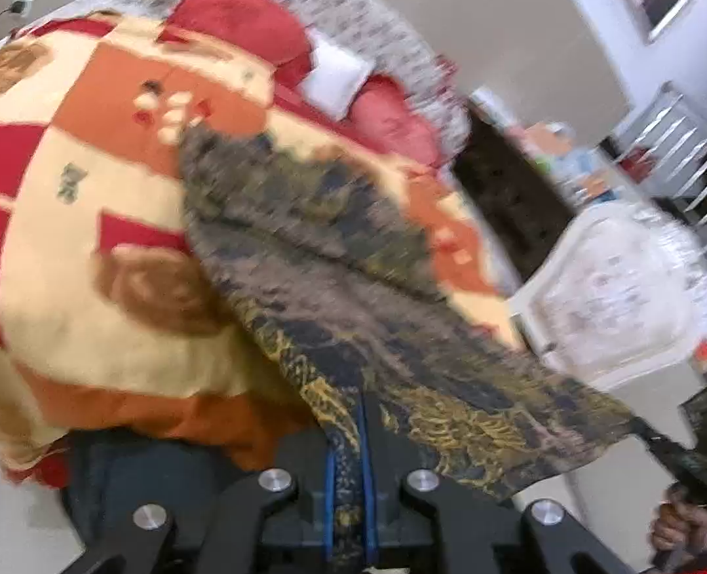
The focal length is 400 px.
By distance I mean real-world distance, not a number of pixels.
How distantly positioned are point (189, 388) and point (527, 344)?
3.364 ft

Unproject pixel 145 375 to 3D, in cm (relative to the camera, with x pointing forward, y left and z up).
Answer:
(24.9, 14.5, -6.2)

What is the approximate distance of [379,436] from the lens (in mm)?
95

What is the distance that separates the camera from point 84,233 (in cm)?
28.1

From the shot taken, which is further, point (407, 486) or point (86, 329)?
point (86, 329)

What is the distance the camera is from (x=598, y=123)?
6.885 ft

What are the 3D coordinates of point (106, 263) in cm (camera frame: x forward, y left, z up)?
(28.3, 20.1, 2.1)

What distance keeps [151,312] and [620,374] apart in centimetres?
106.5

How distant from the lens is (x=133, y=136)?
15.61 inches

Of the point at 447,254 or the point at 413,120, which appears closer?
the point at 447,254

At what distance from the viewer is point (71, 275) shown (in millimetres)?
247

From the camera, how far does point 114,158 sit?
36.0cm

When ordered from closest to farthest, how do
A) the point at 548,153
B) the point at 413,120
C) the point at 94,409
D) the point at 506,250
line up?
the point at 94,409
the point at 413,120
the point at 506,250
the point at 548,153

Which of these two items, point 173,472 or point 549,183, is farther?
point 549,183

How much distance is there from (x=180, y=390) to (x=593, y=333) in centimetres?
101.4

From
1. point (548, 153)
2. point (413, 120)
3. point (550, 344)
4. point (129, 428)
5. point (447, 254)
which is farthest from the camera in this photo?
point (548, 153)

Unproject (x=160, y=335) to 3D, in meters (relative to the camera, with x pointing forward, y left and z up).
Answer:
(0.279, 0.147, -0.036)

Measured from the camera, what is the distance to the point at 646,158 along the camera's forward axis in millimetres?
2200

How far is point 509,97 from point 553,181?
0.741 meters

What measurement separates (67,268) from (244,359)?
16.3 centimetres

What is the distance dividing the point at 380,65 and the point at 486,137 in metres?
0.675

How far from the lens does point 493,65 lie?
5.458ft

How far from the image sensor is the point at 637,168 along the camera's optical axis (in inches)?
88.78
